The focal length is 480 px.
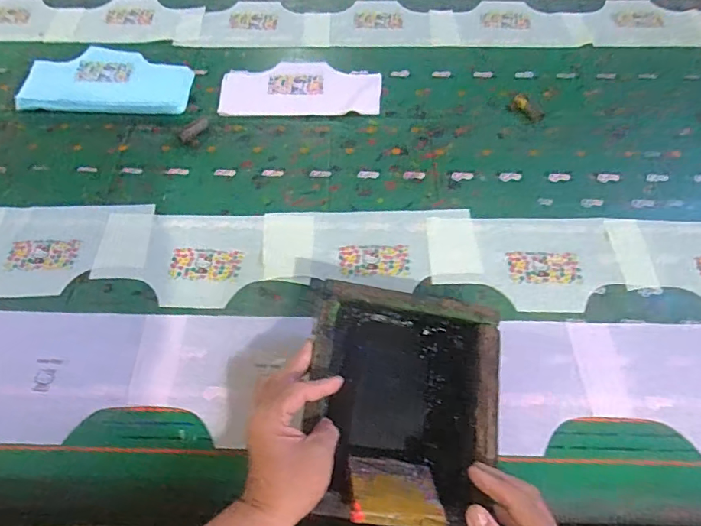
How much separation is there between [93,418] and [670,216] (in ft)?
2.816

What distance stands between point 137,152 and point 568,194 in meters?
0.717

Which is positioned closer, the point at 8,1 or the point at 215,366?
the point at 215,366

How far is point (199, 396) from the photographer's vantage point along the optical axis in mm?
579

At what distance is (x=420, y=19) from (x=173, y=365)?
0.864 meters

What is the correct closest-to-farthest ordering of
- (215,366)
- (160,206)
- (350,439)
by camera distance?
(350,439)
(215,366)
(160,206)

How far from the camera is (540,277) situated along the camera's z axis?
0.681 metres

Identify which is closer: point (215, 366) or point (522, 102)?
point (215, 366)

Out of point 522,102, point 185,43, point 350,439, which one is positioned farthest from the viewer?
point 185,43

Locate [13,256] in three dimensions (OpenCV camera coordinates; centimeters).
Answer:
(-50.0, -1.0, 68.1)

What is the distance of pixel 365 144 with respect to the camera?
0.812 m

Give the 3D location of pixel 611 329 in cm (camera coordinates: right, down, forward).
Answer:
(33.9, 8.6, 63.7)

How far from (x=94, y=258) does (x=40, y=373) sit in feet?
0.570

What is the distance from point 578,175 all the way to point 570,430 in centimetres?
41.6

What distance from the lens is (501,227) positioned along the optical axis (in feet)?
2.387

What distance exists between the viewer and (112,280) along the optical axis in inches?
26.03

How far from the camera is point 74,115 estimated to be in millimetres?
840

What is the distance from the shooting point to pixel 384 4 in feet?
3.404

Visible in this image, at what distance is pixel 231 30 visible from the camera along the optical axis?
992 mm

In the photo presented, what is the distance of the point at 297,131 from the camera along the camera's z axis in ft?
2.701

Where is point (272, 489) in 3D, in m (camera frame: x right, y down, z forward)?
(-0.071, 0.205, 0.427)

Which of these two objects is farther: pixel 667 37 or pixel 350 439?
pixel 667 37

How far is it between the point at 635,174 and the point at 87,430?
0.882m
